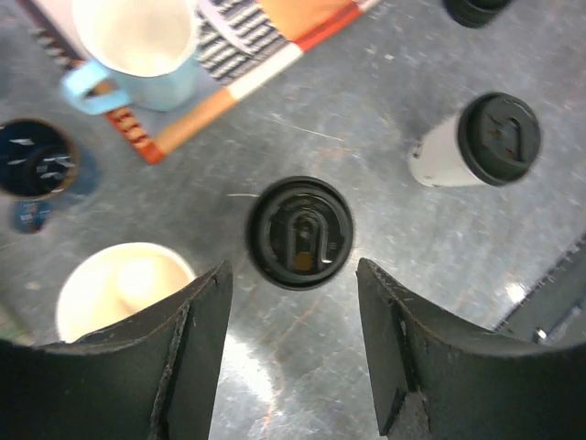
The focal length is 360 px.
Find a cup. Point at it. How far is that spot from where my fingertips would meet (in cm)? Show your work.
Where the fingertips would meet: at (294, 266), depth ≈ 14.9 cm
Cup: at (489, 146), depth ≈ 30.9 cm
Forward = object depth − fingertip depth = 30.9 − 14.9 = 16.0 cm
Right of the fingertips ≈ 16.8 cm
Down from the fingertips ≈ -8.4 cm
Total distance = √(forward² + right² + down²) = √(16.0² + 16.8² + (-8.4)²) = 24.7 cm
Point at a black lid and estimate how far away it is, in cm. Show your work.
Position in the image: (299, 229)
Opposite edges: (299, 177), (299, 290)
Span in pixels = 290 − 177 = 113 px
True span ≈ 8.6 cm
Distance = focal length × true span / span in pixels = 360 × 8.6 / 113 = 27.4 cm
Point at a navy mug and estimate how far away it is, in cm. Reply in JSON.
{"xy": [48, 173], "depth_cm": 32.8}
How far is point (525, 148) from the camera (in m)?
0.324
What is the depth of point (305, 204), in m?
0.271
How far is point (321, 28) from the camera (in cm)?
40.0
